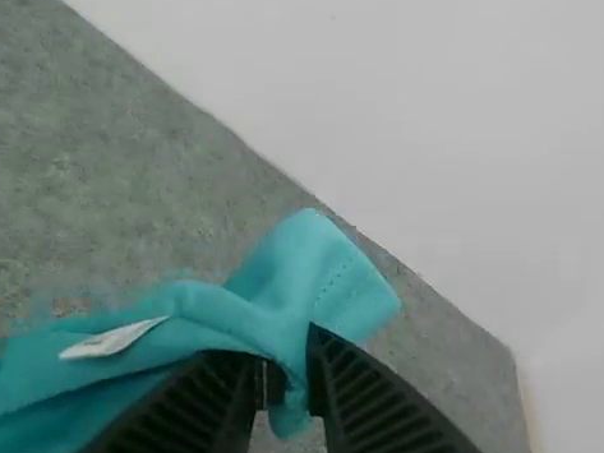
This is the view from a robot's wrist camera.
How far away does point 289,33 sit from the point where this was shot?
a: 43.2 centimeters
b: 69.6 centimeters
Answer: a
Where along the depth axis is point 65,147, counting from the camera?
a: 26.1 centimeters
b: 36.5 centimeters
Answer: b
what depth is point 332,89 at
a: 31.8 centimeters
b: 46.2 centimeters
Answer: b
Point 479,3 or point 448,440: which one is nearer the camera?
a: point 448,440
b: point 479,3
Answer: a
